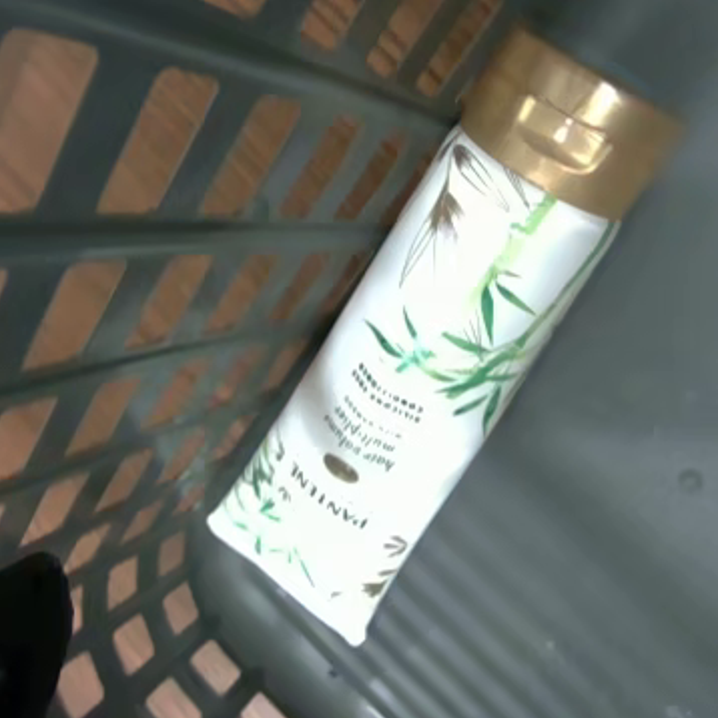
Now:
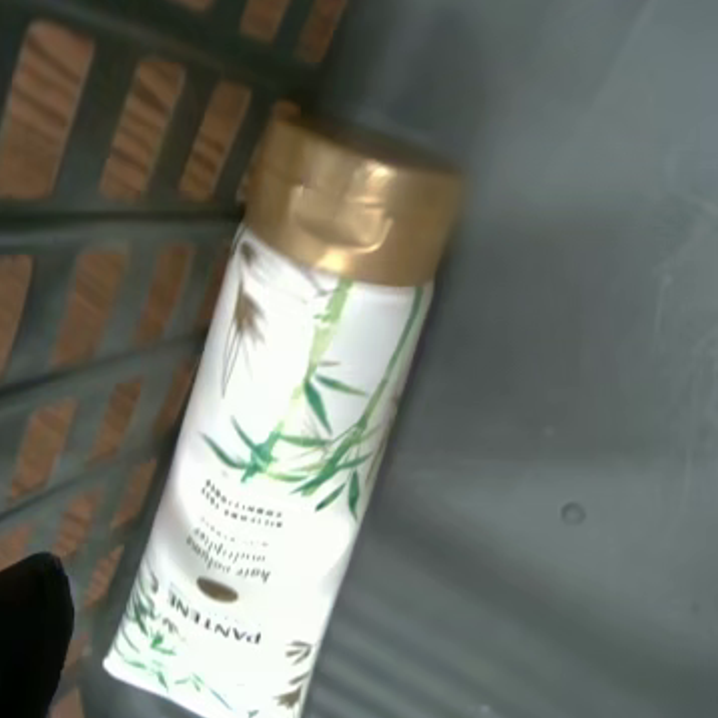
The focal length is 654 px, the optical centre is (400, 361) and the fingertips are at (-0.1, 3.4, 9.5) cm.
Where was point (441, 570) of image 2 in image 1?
[546, 506]
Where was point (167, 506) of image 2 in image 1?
[311, 382]
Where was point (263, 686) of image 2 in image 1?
[353, 571]
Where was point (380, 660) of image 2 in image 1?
[463, 576]
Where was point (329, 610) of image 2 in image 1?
[434, 515]
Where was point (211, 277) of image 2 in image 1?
[410, 177]
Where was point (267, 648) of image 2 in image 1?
[369, 536]
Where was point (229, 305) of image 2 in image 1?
[427, 201]
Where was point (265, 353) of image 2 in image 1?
[454, 252]
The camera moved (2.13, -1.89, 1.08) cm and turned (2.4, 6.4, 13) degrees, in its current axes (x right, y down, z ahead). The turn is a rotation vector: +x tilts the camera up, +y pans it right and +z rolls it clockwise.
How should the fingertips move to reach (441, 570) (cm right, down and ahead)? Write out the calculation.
Match in image 1: (546, 506)
Lens distortion: small
Corrected for the turn = (546, 506) rotated by (-2.4, -6.4, -13) degrees = (504, 503)
Shift in y = 503 − 570 = -67 px
Pixels from centre = 503 − 361 = 142 px
Depth = (focal length × move down − pixels from centre × move ahead) / shift = (654 × (-1.89) − 142 × 1.08) / (-67) = (-1236.06 − 153.36) / (-67) = -1389.42 / (-67) = 20.7 cm
Right of the camera = (x − centre x) × depth / focal length = (441 − 400) × 20.7 / 654 = 1.3 cm
Down from the camera = (y − centre y) × depth / focal length = (570 − 361) × 20.7 / 654 = 6.6 cm
From the fingertips = (right, down, depth) − fingertips = (1.3, 6.6, 20.7) − (-0.1, 3.4, 9.5) = (1.4, 3.2, 11.2) cm
Between the fingers? no
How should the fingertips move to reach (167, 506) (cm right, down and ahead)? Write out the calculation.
Match in image 1: (311, 382)
Lens distortion: small
Corrected for the turn = (311, 382) rotated by (-2.4, -6.4, -13) degrees = (246, 438)
Shift in x = 246 − 167 = 79 px
Pixels from centre = 246 − 400 = -154 px
Depth = (focal length × move right − pixels from centre × move ahead) / shift = (654 × 2.13 − (-154) × 1.08) / 79 = (1393.02 − (-166.32)) / 79 = 1559.34 / 79 = 19.7 cm
Right of the camera = (x − centre x) × depth / focal length = (167 − 400) × 19.7 / 654 = -7.0 cm
Down from the camera = (y − centre y) × depth / focal length = (506 − 361) × 19.7 / 654 = 4.4 cm
From the fingertips = (right, down, depth) − fingertips = (-7.0, 4.4, 19.7) − (-0.1, 3.4, 9.5) = (-6.9, 1.0, 10.2) cm
Between the fingers? no
